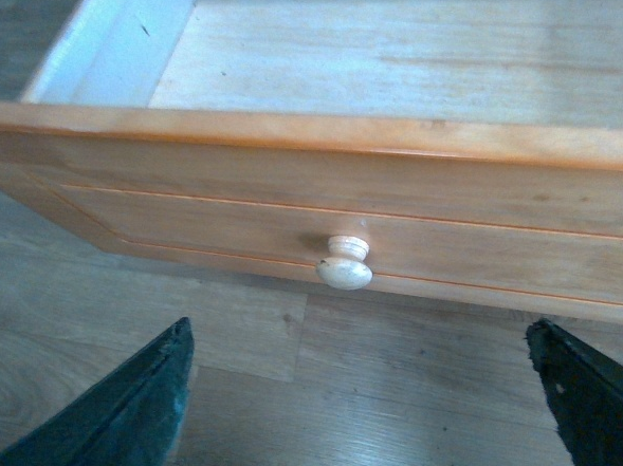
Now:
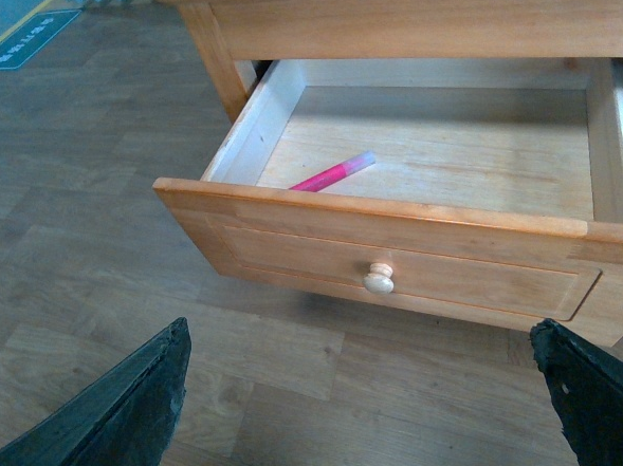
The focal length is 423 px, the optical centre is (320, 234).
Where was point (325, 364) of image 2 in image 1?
[285, 335]
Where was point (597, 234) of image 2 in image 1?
out of view
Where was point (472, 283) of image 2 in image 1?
[512, 263]
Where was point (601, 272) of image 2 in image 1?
out of view
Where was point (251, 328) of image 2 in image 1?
[190, 296]
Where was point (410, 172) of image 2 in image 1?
[386, 73]
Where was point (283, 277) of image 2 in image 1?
[195, 255]
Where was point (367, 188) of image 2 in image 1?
[319, 102]
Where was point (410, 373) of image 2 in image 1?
[391, 340]
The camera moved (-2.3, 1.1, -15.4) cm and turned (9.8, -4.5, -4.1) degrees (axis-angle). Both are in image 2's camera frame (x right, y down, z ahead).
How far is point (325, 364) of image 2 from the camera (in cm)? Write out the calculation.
Same point in image 1: (285, 335)
Lens distortion: small
Corrected for the turn = (285, 335) rotated by (-9.8, 4.5, 4.1) degrees = (307, 413)
Parallax in y = 413 - 364 = 49 px
Pixels from centre = 413 - 234 = 179 px
Depth = (focal length * move down - pixels from centre * move ahead) / parallax = (423 * 1.1 - 179 * (-15.4)) / 49 = (465.3 - (-2756.6)) / 49 = 3221.9 / 49 = 65.8 cm
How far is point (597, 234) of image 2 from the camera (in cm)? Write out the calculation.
Same point in image 1: out of view, so can't triangulate
Depth by eye ≈ 24.2 cm
